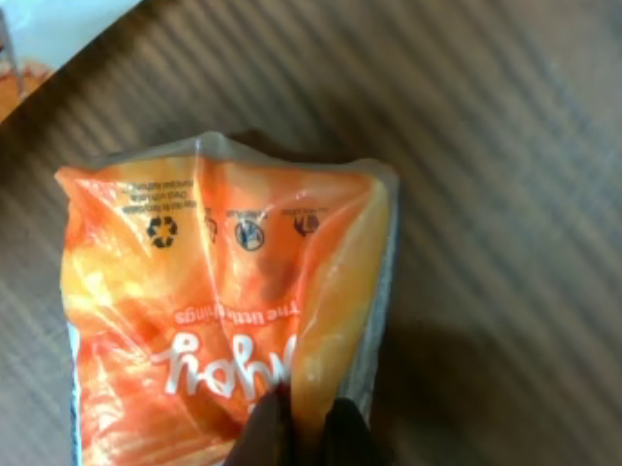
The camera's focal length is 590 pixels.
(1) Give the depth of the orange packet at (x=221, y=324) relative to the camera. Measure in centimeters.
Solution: 8.6 cm
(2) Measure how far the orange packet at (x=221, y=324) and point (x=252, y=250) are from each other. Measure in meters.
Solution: 0.013 m
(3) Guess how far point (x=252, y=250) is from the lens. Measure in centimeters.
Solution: 8.2 cm
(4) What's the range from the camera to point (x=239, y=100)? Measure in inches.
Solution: 4.1 in
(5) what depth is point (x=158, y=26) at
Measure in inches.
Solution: 4.1 in
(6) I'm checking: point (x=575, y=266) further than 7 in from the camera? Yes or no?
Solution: no
